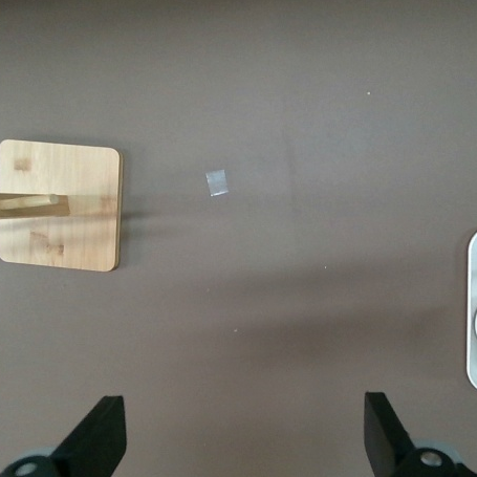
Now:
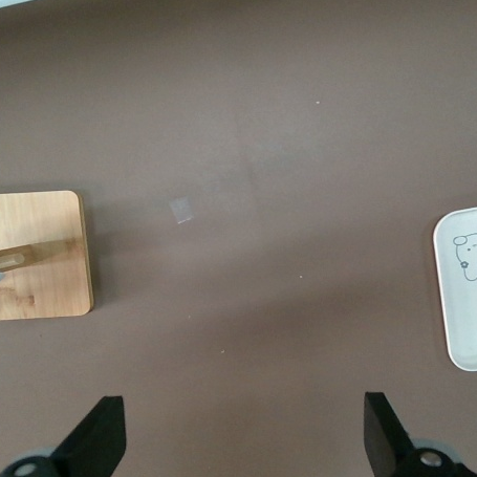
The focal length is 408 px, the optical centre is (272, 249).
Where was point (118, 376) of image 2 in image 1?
[131, 338]
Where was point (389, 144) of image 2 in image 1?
[436, 145]
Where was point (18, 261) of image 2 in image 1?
[54, 208]
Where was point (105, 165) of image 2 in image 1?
[150, 128]
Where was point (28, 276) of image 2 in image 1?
[62, 226]
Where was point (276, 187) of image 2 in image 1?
[313, 173]
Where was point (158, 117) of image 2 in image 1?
[208, 89]
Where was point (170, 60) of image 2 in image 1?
[228, 33]
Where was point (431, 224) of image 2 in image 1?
[468, 234]
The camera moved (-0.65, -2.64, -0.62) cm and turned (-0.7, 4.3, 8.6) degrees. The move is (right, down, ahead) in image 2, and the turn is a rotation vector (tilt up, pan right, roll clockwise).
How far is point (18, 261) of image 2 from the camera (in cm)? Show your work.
Same point in image 1: (54, 208)
Lens distortion: small
With the camera's turn undone = (54, 208) rotated by (0.7, -4.3, -8.6) degrees = (8, 238)
Shift in y = 238 − 261 = -23 px
Pixels from centre = 238 − 249 = -11 px
Depth = (focal length × move down − pixels from centre × move ahead) / shift = (408 × (-2.64) − (-11) × (-0.62)) / (-23) = (-1077.12 − 6.82) / (-23) = -1083.94 / (-23) = 47.1 cm
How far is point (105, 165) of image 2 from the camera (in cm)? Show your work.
Same point in image 1: (150, 128)
Lens distortion: small
With the camera's turn undone = (150, 128) rotated by (0.7, -4.3, -8.6) degrees = (98, 142)
Shift in y = 142 − 165 = -23 px
Pixels from centre = 142 − 249 = -107 px
Depth = (focal length × move down − pixels from centre × move ahead) / shift = (408 × (-2.64) − (-107) × (-0.62)) / (-23) = (-1077.12 − 66.34) / (-23) = -1143.46 / (-23) = 49.7 cm
